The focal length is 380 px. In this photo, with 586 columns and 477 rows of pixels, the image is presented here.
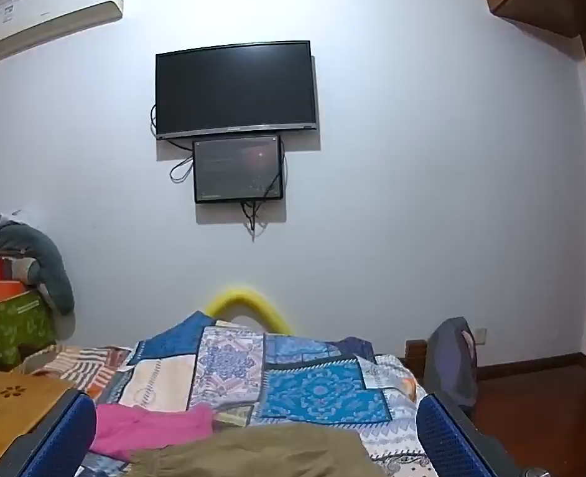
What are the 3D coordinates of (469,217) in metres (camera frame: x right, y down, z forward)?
(0.916, -0.133, 1.848)

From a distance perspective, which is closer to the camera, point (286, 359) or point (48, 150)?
point (286, 359)

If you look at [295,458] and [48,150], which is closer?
[295,458]

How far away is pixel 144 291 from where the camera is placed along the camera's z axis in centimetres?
179.8

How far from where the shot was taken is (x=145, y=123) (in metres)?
1.754

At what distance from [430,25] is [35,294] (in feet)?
8.225

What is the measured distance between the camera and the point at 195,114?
5.527 feet

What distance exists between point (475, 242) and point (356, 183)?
0.707 metres

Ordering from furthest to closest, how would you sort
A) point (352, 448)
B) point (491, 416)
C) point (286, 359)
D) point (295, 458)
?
point (491, 416), point (286, 359), point (352, 448), point (295, 458)

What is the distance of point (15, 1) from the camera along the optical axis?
1.515 metres

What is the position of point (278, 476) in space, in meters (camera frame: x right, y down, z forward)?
(-0.012, 0.286, 0.402)

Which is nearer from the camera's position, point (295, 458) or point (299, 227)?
point (295, 458)

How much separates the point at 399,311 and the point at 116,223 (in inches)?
58.61

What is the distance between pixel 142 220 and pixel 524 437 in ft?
6.783

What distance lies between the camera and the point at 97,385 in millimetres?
1012

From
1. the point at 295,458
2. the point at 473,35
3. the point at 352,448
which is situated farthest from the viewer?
the point at 473,35

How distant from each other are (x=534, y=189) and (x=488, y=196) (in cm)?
34.3

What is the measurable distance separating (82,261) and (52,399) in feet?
3.700

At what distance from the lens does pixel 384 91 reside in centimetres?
178.2

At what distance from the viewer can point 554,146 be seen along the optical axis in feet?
6.042

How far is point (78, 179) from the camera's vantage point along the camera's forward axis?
1754 millimetres

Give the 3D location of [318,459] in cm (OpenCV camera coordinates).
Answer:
(4.2, 30.2, 46.8)

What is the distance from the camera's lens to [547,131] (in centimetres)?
183.4
